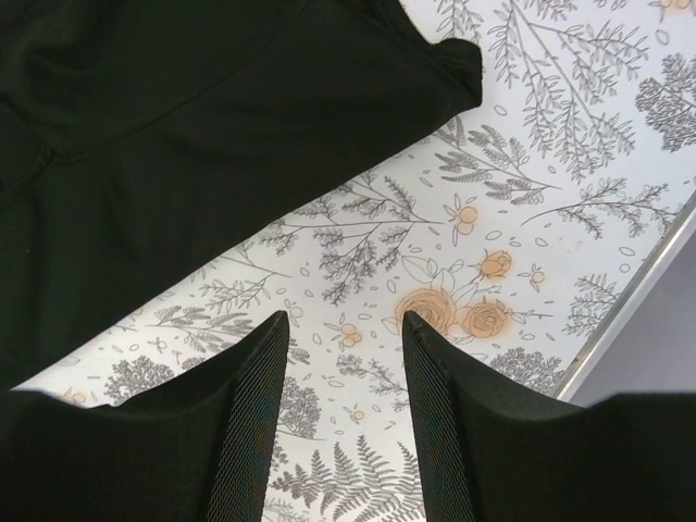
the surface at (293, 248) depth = 11 in
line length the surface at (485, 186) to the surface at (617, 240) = 4 in
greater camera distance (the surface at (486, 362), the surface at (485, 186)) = the surface at (486, 362)
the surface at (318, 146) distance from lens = 10 in
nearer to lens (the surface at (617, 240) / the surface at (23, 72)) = the surface at (23, 72)
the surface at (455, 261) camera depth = 11 in
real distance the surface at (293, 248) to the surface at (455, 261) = 4 in
